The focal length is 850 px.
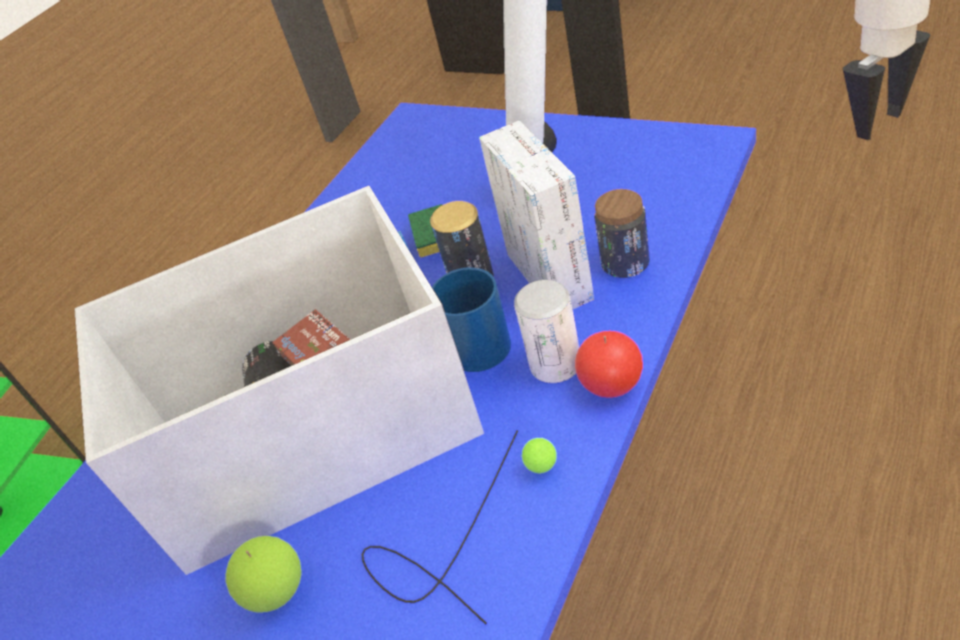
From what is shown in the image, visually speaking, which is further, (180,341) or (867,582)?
(867,582)

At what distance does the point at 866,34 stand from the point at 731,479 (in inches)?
49.64

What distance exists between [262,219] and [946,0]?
269.2cm

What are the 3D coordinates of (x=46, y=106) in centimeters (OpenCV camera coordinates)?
(-215.7, -106.2, 423.4)

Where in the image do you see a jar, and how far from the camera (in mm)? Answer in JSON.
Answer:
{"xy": [622, 233], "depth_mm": 1113}

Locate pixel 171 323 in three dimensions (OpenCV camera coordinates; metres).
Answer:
(-0.387, 0.004, 1.069)

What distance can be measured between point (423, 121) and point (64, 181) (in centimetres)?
265.8

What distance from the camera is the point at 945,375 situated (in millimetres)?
2035

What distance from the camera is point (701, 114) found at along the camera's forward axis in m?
3.013

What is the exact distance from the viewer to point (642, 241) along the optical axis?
3.727 ft

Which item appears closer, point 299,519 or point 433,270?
point 299,519

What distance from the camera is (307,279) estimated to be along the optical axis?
3.638ft

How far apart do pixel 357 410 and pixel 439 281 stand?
0.236 metres

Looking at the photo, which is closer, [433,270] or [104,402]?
[104,402]

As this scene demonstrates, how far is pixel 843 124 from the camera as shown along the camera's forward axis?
9.201ft

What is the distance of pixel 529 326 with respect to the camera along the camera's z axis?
3.282ft

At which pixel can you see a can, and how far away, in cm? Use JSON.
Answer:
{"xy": [460, 237], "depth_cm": 114.3}

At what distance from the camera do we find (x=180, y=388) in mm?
1134

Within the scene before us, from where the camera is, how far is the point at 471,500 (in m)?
0.969
